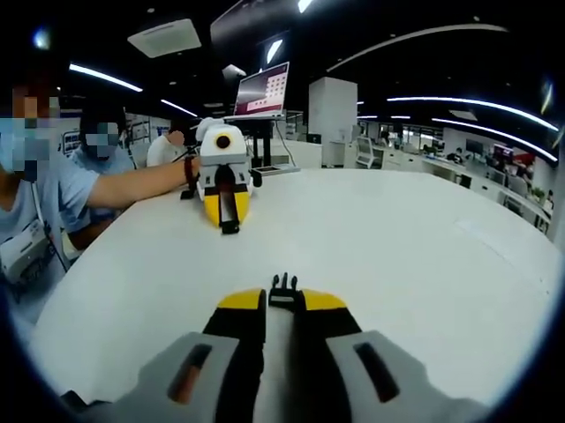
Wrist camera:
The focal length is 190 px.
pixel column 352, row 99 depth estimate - 4.15 meters
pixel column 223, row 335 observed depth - 0.06 meters
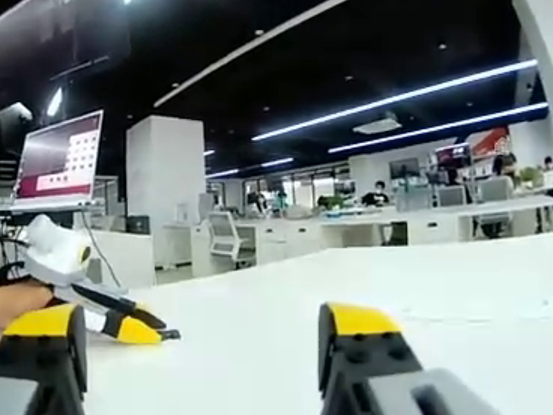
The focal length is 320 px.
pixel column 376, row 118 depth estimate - 5.39 meters
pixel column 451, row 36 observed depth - 3.23 meters
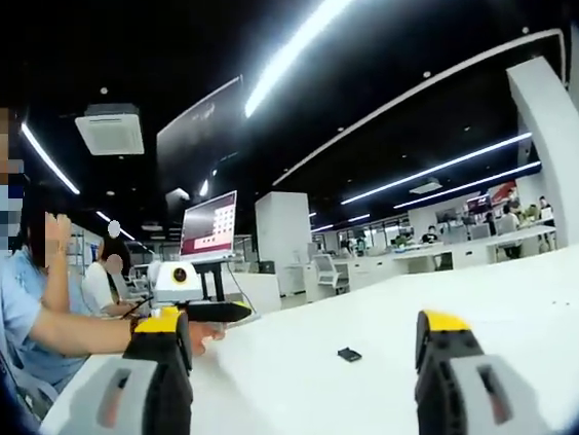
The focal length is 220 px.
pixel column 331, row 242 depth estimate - 5.38 meters
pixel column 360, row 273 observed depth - 2.98 meters
